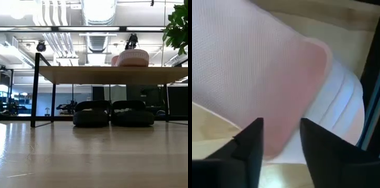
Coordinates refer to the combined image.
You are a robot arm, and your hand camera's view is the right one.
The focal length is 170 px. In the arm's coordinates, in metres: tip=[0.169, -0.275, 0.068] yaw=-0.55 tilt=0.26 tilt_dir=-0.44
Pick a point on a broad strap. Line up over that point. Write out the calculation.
Broad strap: pixel (308, 73)
Where the gripper would land: (259, 93)
Offset right in the image ≈ 0.046 m
Offset up in the image ≈ 0.021 m
Image right, in the arm's axes = (cos(yaw), sin(yaw)) = (cos(-0.55), sin(-0.55)) = (0.853, -0.523)
Image up, in the arm's axes = (-sin(yaw), cos(yaw)) = (0.523, 0.853)
Move = offset right · image right + offset up · image up = 0.046 · (0.853, -0.523) + 0.021 · (0.523, 0.853) = (0.050, -0.006) m
Goal = tip + move = (0.169, -0.275) + (0.050, -0.006) = (0.219, -0.281) m
Length of the move = √(0.050² + (-0.006)²) = 0.050 m
Already lined up (within 0.02 m)? 0.050 ≥ 0.02, so no
